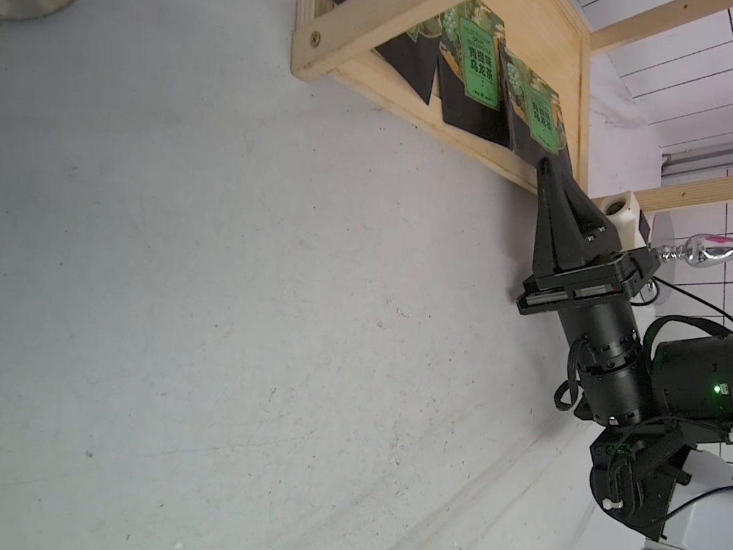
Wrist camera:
Prompt: Work out which of the spot at pixel (669, 505) and the pinched sachet seen at (540, 110) is closer to the camera.
Response: the spot at pixel (669, 505)

Prompt: Which is the more faraway one, the spot at pixel (404, 368) or the spot at pixel (512, 463)?
Response: the spot at pixel (512, 463)

Prompt: how far is the pinched sachet seen at (540, 110) from the spot at pixel (57, 140) in real life
Response: 314 millimetres

Prompt: Estimate the distance between the camera and the spot at pixel (550, 74).
Response: 378 millimetres

Prompt: How far is the spot at pixel (550, 74) from the spot at pixel (404, 368)?
Response: 277 millimetres

